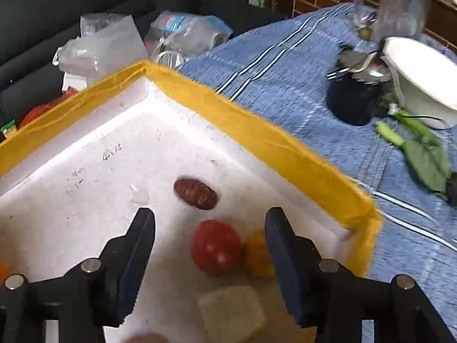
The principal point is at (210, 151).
<question>Report x, y, z in millimeters for the black cup, relative to the camera, with axes x right, y up, z backward.</question>
<answer>(122, 40, -200)</answer>
<question>Taking the camera as the origin, where is the dark red date? Express it as x, y, z in millimeters along x right, y up, z backward.</question>
<answer>(-8, -29, -166)</answer>
